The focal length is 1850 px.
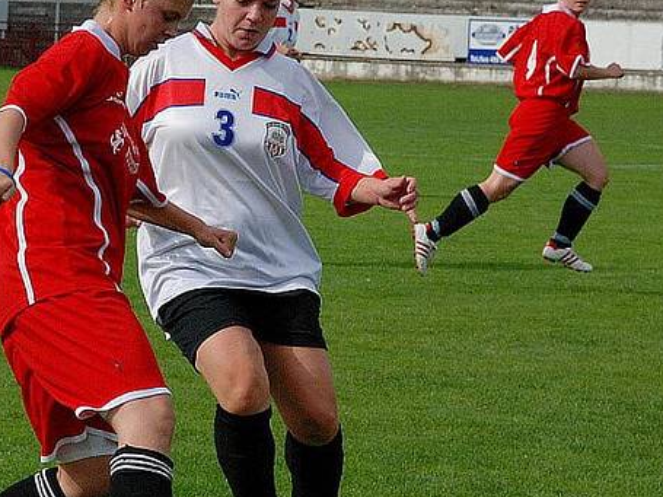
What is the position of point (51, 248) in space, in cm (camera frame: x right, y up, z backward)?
(-73, 0, -480)

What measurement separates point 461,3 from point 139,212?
4668 centimetres

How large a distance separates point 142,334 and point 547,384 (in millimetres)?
4478

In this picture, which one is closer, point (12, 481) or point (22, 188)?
point (22, 188)

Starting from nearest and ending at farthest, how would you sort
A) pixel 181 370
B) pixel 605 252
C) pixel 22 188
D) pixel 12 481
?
pixel 22 188
pixel 12 481
pixel 181 370
pixel 605 252

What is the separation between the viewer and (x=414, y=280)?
12.6m

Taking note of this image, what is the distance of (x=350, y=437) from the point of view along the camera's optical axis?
25.1 feet

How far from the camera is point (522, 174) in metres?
13.4

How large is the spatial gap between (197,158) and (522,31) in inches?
313

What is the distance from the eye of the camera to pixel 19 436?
7.42 metres

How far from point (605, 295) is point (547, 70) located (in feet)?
6.29

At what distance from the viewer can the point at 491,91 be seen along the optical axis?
40643 millimetres

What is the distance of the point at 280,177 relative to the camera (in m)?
5.84

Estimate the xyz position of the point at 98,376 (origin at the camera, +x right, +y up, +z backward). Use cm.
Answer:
(-59, -32, -467)

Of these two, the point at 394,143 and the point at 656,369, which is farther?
the point at 394,143

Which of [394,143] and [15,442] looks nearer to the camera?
[15,442]

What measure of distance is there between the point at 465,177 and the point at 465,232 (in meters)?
4.64

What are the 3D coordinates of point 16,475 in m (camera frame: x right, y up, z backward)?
(-1.15, -0.83, -6.77)

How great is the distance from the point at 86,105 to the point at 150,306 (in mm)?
1023

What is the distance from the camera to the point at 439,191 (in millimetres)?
18346

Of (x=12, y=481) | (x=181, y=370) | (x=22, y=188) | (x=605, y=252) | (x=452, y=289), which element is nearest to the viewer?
(x=22, y=188)

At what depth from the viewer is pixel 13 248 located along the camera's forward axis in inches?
190

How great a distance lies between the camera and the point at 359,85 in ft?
133
